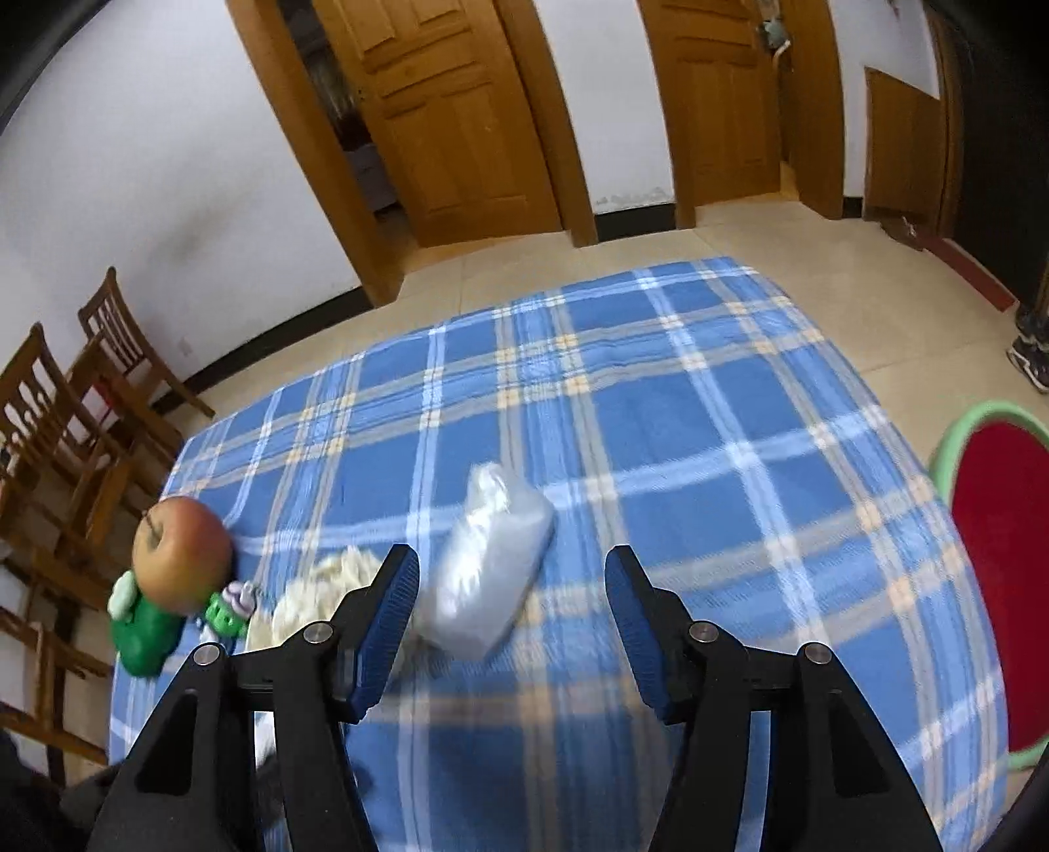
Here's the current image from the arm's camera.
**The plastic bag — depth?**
~0.132 meters

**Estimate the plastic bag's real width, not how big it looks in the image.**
~0.034 meters

